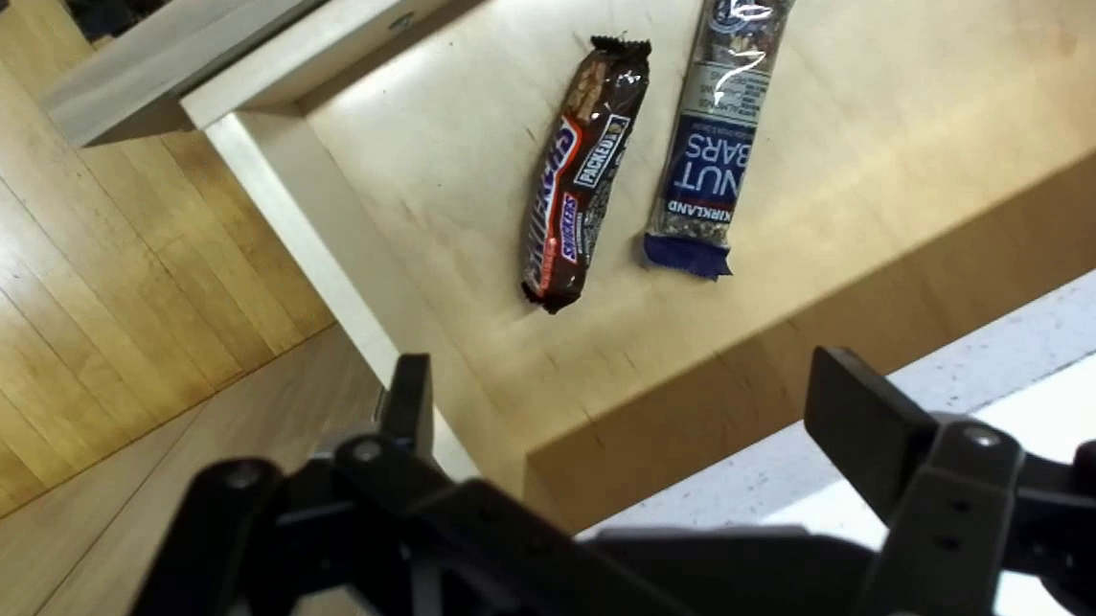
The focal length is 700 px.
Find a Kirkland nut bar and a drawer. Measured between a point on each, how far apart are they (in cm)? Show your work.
Kirkland nut bar: pixel (680, 238), depth ~ 33.3 cm
Drawer: pixel (915, 216), depth ~ 34.8 cm
Difference in the image plane ~ 12.1 cm
Depth difference = 34.8 - 33.3 = 1.5 cm
Straight-line distance = sqrt(difference in the image plane**2 + depth difference**2) = sqrt(12.1**2 + 1.5**2) = 12.2 cm
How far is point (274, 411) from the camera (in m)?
0.788
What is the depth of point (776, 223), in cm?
34.8
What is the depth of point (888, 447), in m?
0.129
